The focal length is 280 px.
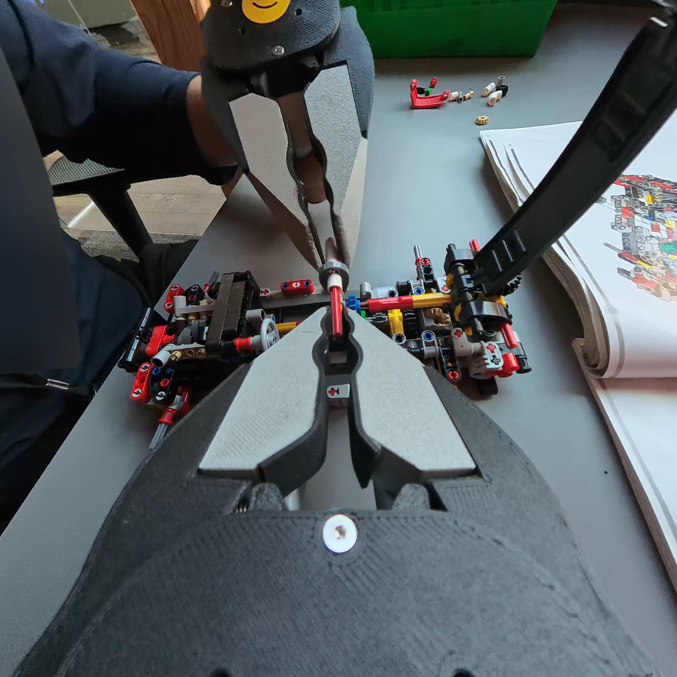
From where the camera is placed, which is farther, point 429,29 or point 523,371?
point 429,29

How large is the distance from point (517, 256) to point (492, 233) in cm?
13.1

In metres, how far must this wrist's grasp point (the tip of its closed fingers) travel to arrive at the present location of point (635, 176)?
0.27

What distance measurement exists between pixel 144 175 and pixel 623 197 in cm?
47.1

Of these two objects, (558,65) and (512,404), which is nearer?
(512,404)

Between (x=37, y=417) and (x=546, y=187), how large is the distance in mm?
376

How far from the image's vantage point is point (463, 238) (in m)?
0.23

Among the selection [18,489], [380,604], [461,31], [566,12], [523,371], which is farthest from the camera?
[566,12]

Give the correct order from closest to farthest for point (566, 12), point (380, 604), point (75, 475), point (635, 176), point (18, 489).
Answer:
1. point (380, 604)
2. point (75, 475)
3. point (635, 176)
4. point (18, 489)
5. point (566, 12)

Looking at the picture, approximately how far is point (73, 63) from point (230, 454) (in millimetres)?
383

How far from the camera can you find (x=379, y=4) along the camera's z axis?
0.39 metres

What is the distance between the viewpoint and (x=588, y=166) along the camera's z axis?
8.7 centimetres

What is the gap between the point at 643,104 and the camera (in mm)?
71

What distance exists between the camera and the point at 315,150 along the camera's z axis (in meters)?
0.15

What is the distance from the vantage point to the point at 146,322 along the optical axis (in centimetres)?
18.5

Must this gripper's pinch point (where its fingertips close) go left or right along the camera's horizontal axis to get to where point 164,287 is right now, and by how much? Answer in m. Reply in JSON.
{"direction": "left", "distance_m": 0.250}

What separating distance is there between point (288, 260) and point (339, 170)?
0.11 m

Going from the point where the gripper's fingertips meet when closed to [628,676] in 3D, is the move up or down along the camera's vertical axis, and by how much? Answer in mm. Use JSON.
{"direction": "down", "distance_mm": 60}

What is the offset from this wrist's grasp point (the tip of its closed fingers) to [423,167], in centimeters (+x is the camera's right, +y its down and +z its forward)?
(8.6, -15.8, 13.3)

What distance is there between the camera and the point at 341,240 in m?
0.14

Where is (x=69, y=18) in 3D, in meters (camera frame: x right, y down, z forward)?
(-2.514, -2.992, 2.656)

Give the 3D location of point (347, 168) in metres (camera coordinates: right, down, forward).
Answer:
(0.004, -0.085, 0.142)

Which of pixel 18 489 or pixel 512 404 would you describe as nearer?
pixel 512 404

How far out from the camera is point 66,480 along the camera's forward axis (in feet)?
0.56

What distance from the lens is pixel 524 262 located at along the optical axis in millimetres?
115

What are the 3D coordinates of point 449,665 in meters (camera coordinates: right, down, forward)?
(0.014, 0.043, 0.037)
